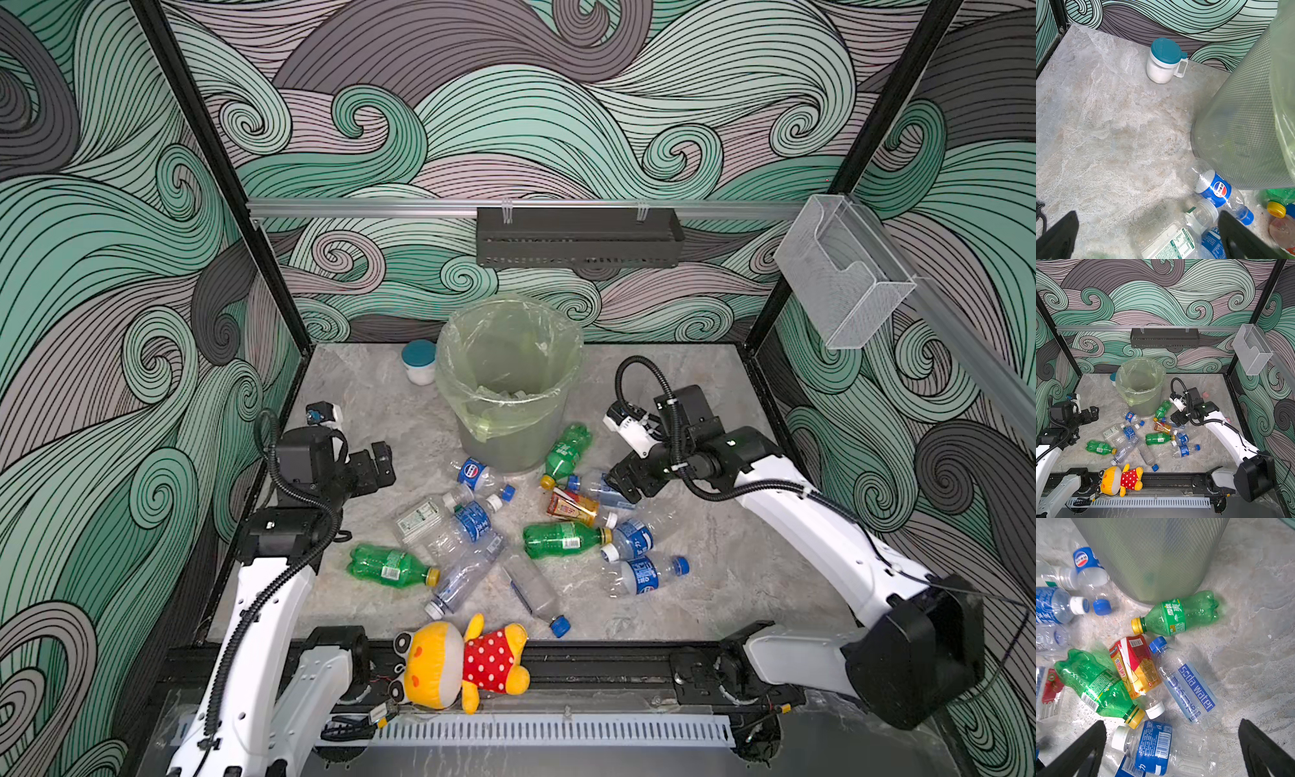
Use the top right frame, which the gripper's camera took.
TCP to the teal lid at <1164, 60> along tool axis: 34.4 centimeters
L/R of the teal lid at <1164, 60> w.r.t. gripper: right
